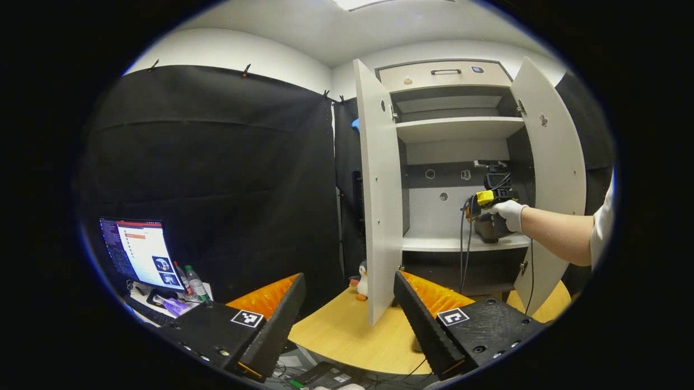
Input: From the camera, how far is the small penguin toy at (361, 281), in mm? No need to be exact. Digits only.
Output: 794
Input: From where the camera stands, is the spot at (292, 148) or the shelf at (440, 243) closer?
Output: shelf at (440, 243)
Input: Is the spot at (316, 254) or the spot at (375, 167) the nearer one?
Output: spot at (375, 167)
Input: What's the additional depth of the spot at (433, 190) compared with the spot at (458, 79), in mm? No need to be exact. Digits only.
Output: 355
Input: Using depth, how far is the small penguin toy at (361, 281) from the spot at (317, 60), in mm? No need to be exact. Digits only.
Output: 2611
Input: ok so the spot at (338, 145) and the spot at (317, 60), which one is further away from the camera in this shot
Output: spot at (317, 60)
Input: Estimate the true distance between the shelf at (440, 243) and the spot at (433, 190). Report lengths in mm. No need to be exact. Digits only.
Output: 322
